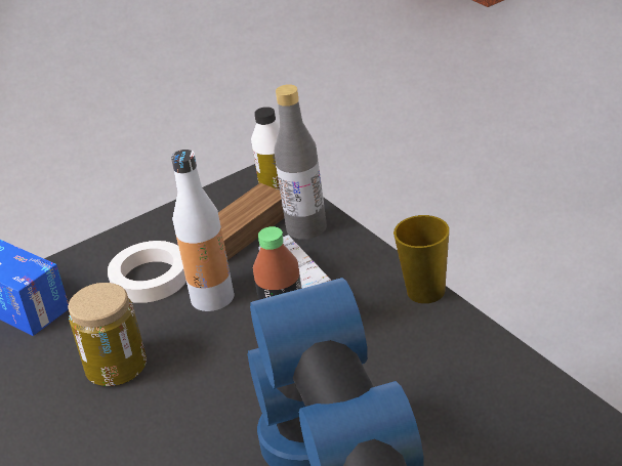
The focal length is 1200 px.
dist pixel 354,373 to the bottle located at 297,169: 2 ft.
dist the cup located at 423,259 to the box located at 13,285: 2 ft.
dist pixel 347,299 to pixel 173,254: 2 ft.
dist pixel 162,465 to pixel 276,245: 1 ft.
